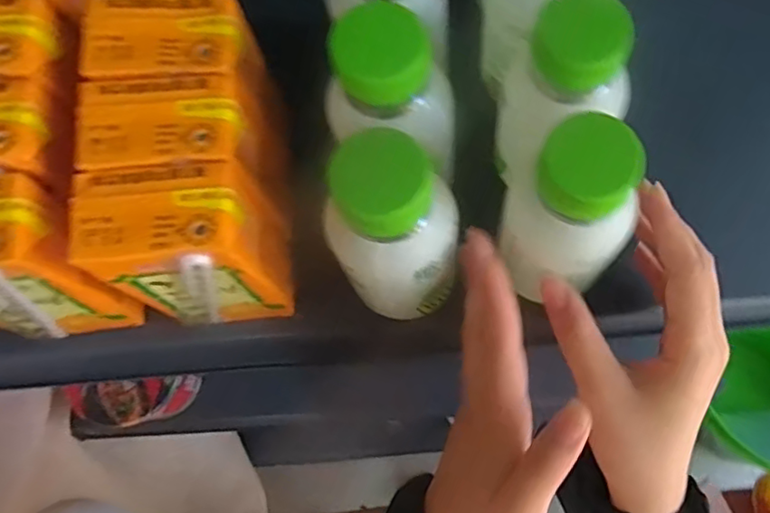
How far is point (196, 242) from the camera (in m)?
0.272
